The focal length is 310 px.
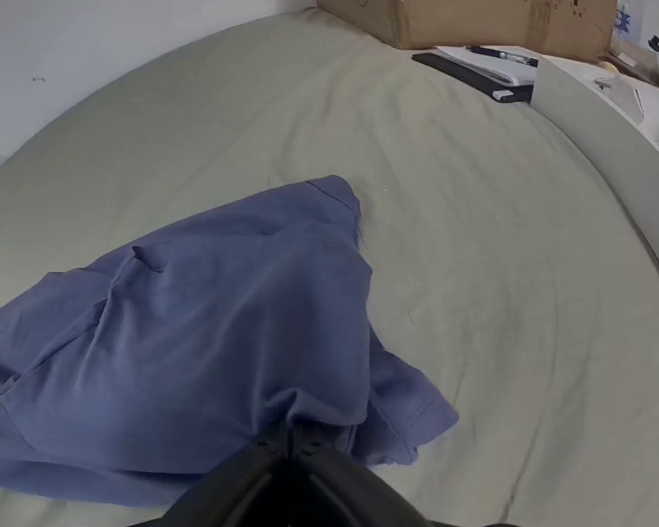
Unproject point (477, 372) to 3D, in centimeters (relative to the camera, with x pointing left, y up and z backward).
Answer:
(-7.4, -5.1, -13.4)

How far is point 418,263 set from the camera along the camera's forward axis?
173 millimetres

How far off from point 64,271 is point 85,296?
6.5 centimetres

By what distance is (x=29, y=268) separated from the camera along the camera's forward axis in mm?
226

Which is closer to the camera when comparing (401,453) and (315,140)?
(401,453)

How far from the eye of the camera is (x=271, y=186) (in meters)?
0.223

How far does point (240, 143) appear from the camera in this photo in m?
0.266

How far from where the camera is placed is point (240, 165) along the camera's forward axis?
9.60 inches

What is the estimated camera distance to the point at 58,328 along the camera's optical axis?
170 millimetres

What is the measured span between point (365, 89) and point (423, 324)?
265 mm

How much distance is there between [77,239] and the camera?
9.10 inches

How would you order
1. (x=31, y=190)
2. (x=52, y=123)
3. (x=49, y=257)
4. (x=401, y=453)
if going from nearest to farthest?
(x=401, y=453) < (x=49, y=257) < (x=31, y=190) < (x=52, y=123)

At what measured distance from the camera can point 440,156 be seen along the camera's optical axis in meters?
0.225

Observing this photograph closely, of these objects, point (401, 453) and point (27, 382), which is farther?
point (27, 382)

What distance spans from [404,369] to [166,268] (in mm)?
161

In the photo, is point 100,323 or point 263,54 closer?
point 100,323

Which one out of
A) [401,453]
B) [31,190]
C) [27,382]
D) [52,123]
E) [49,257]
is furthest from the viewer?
[52,123]

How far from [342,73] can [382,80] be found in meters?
0.054

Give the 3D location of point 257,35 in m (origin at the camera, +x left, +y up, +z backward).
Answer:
(0.137, 0.511, -0.555)

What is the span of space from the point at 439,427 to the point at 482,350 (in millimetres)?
45

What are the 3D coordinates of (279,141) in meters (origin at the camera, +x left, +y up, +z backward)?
(0.041, 0.108, -0.257)

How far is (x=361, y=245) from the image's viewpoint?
0.184 meters

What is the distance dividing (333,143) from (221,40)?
0.640 metres
